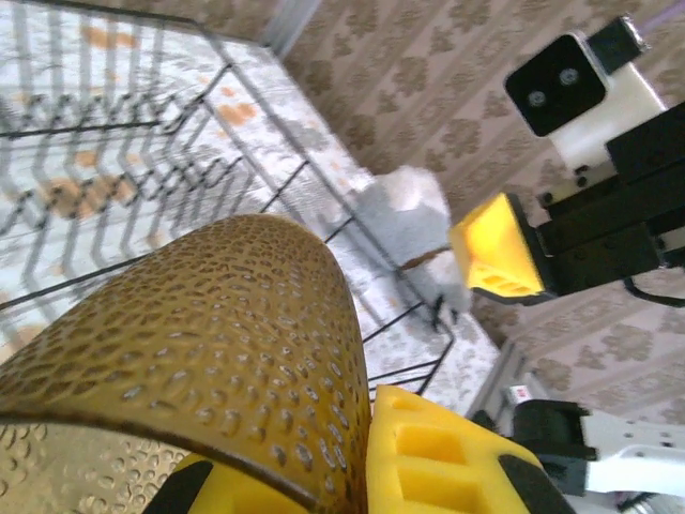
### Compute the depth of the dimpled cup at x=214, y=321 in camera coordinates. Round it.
0.06 m

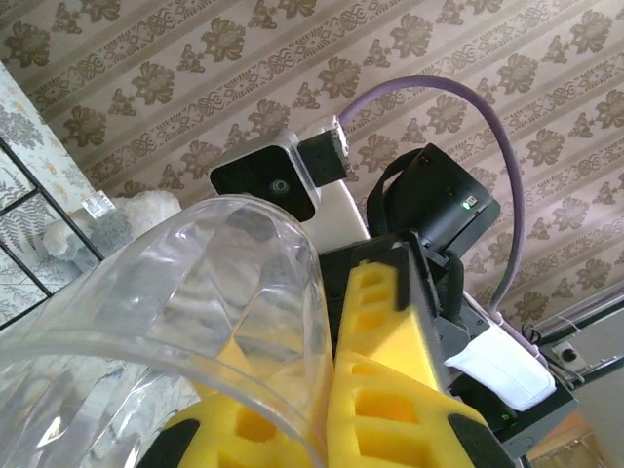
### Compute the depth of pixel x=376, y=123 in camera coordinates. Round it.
0.65 m

